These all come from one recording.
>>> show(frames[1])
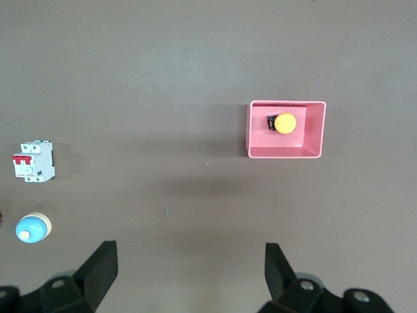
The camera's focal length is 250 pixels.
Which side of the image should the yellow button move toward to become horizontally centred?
left
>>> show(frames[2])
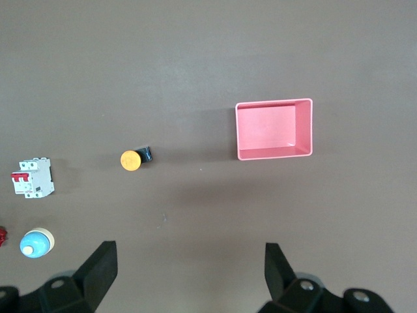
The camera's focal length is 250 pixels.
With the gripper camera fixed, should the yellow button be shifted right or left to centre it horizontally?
right
